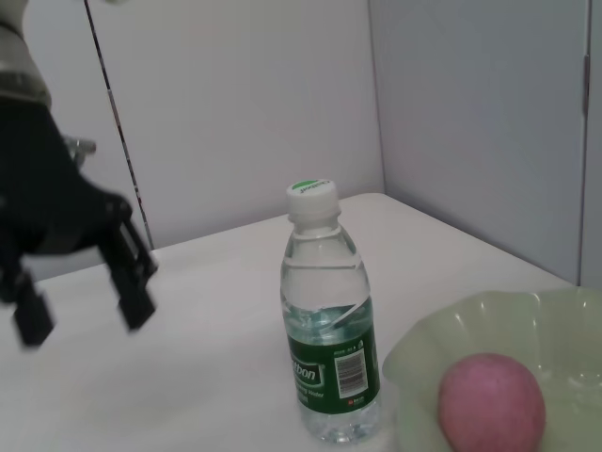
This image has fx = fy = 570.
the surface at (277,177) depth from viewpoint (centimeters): 84.2
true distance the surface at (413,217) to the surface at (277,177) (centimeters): 21.0
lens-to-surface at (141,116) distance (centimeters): 74.1
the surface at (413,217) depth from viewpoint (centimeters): 77.1
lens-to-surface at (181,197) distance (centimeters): 79.8
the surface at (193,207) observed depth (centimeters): 81.1
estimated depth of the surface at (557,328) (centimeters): 42.8
